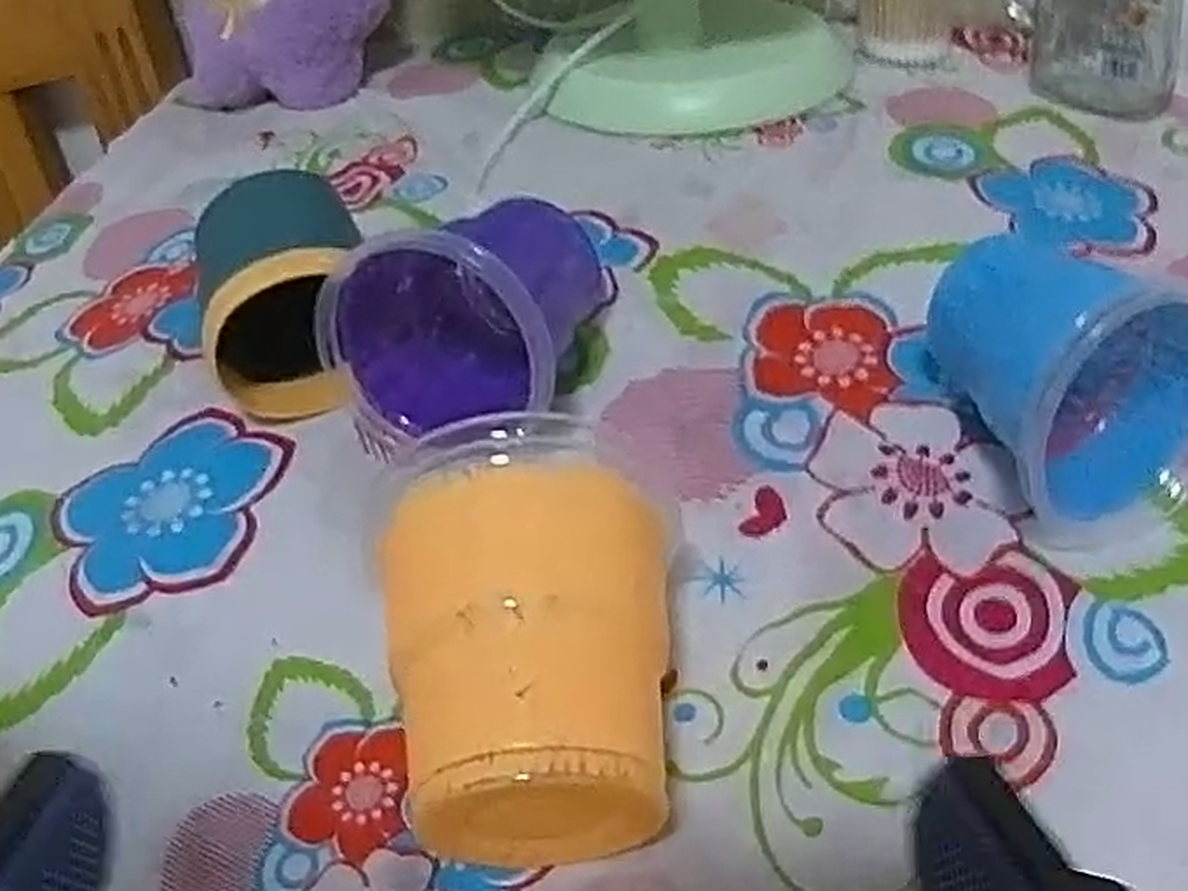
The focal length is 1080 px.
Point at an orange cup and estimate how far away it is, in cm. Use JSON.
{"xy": [520, 548], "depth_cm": 22.0}
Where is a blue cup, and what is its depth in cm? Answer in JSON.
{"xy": [1073, 368], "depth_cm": 23.6}
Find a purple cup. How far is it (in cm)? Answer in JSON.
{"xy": [443, 328], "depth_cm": 37.5}
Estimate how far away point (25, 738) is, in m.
0.283
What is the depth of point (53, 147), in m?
0.780
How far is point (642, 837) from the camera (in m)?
0.222
